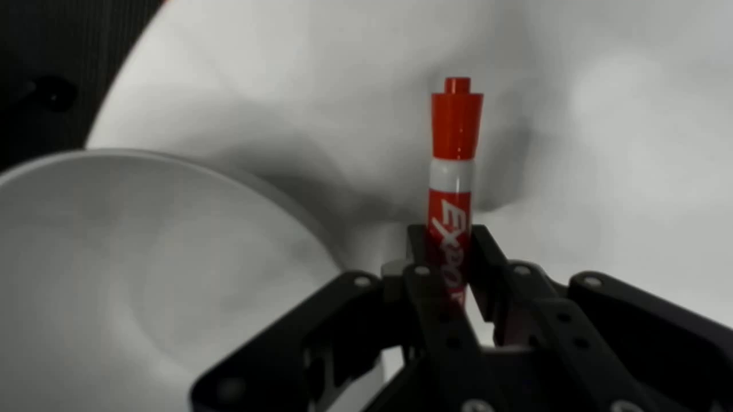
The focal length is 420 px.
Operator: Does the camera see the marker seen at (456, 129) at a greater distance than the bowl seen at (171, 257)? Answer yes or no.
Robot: no
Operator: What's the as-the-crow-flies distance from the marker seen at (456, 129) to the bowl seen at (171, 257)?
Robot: 14.0 centimeters
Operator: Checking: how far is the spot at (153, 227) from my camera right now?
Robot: 18.3 centimeters
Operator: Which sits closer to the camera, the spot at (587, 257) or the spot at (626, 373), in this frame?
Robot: the spot at (626, 373)
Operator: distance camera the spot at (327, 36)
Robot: 17.8 centimeters
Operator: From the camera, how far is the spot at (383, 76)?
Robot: 18.3 centimeters
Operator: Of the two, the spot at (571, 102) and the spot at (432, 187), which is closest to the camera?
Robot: the spot at (432, 187)
